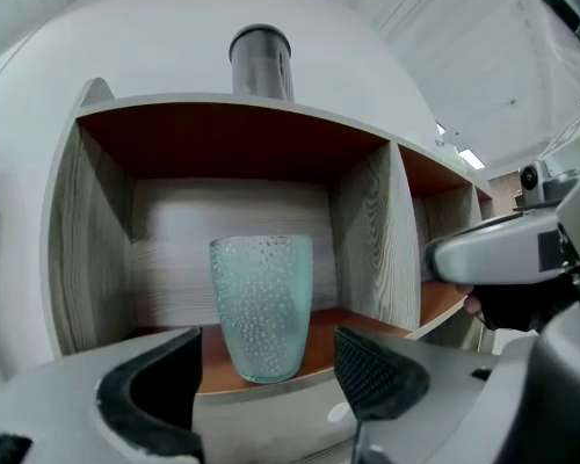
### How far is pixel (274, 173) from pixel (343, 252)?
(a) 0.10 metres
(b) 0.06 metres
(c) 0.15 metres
c

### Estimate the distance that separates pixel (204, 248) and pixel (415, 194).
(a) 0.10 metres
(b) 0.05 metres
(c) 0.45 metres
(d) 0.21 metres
c

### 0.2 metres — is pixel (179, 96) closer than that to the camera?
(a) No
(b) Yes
b

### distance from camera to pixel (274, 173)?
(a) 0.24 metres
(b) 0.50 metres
a

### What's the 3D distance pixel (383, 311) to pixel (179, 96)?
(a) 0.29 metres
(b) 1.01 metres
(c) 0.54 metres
a

